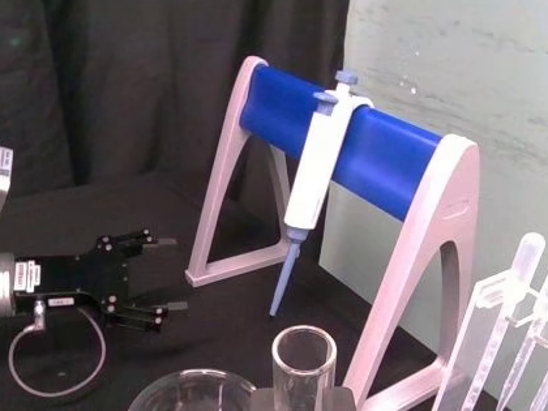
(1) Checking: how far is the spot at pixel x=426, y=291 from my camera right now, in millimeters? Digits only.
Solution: 957
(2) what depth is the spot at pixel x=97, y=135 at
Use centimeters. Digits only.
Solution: 86
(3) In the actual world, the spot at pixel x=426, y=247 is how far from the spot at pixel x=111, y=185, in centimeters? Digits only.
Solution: 64
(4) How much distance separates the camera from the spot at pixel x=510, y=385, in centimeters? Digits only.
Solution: 37
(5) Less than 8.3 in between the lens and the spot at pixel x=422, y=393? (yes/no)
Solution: No.
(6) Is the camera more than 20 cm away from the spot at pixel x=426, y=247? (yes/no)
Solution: Yes.
